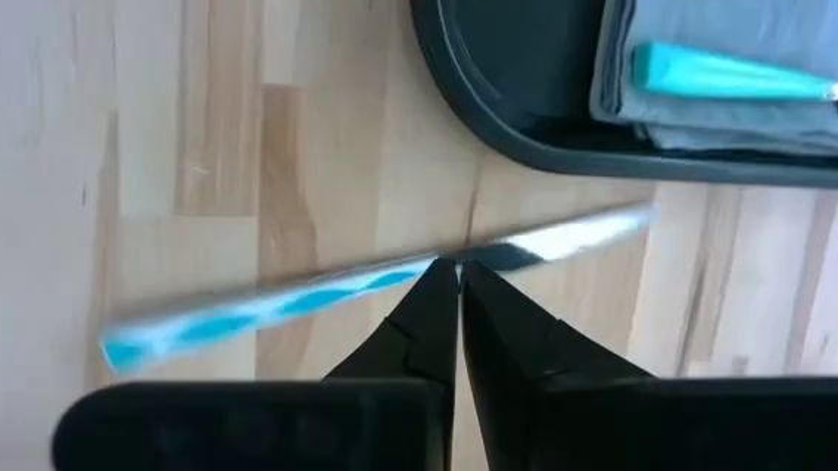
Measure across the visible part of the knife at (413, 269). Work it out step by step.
Real span ≈ 24.4 cm
Edges: (103, 350), (650, 208)
Apparent span = √((650 − 103)² + (350 − 208)²) = 565 px
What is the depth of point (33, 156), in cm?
16.6
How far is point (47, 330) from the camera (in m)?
0.181
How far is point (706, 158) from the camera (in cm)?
22.1
